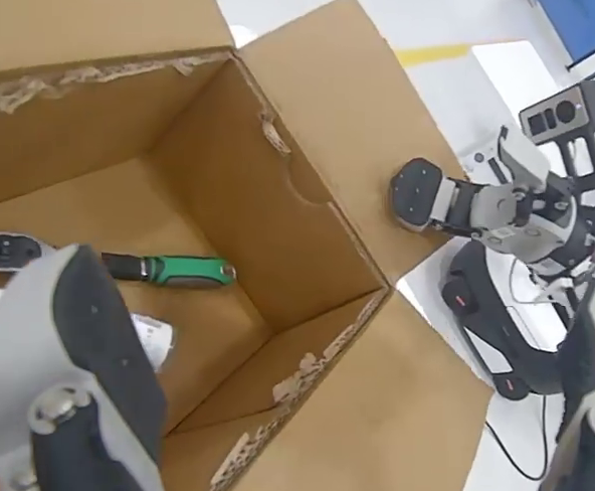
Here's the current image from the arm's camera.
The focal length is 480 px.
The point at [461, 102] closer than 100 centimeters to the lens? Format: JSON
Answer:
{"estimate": false}
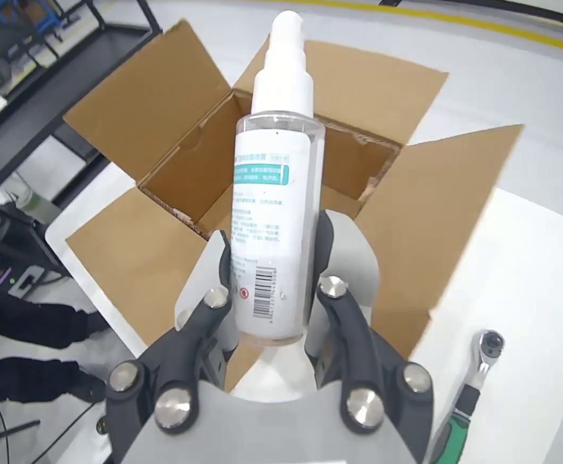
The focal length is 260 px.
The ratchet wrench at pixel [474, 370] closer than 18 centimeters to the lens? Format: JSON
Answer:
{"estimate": false}
